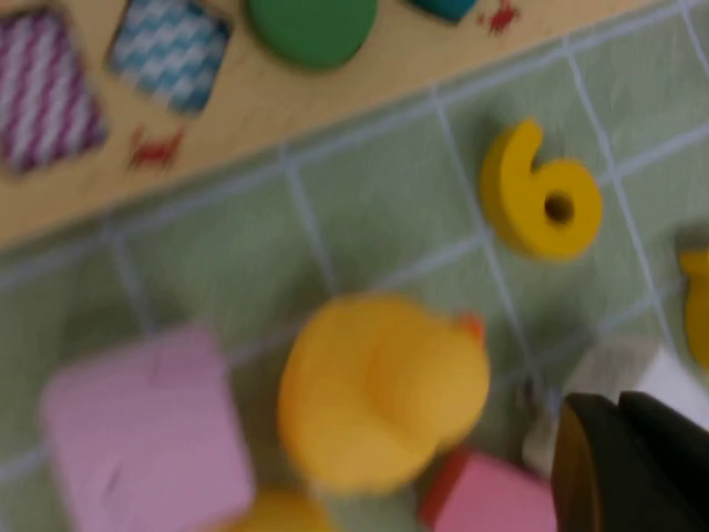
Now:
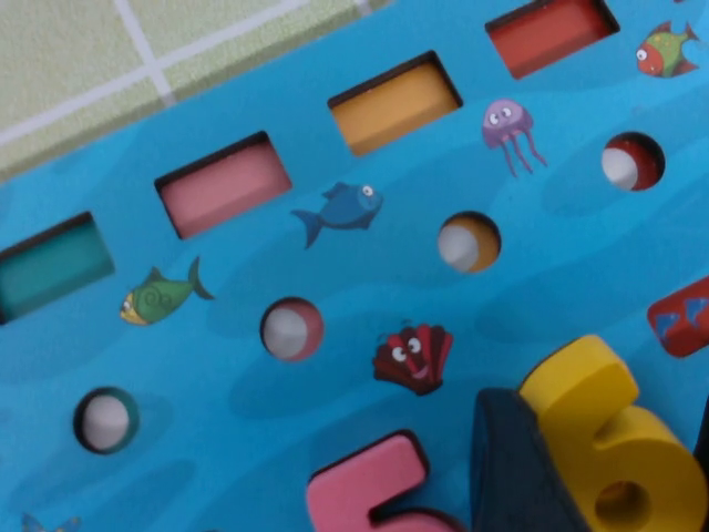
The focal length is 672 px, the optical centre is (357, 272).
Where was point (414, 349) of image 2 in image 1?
out of view
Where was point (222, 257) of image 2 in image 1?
out of view
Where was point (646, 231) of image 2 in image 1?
out of view
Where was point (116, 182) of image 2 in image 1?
out of view
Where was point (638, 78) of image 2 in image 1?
out of view
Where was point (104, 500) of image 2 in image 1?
out of view
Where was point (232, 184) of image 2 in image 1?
out of view
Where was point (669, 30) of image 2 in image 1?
out of view
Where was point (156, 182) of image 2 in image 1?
out of view
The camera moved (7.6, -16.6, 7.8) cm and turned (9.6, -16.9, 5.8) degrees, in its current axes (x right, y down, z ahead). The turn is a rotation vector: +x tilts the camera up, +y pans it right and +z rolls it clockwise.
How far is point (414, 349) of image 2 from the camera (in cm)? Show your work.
Same point in image 1: out of view, so can't triangulate
Depth by eye: about 12.8 cm
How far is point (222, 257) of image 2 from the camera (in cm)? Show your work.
Same point in image 1: out of view, so can't triangulate
Depth by eye: about 13.2 cm
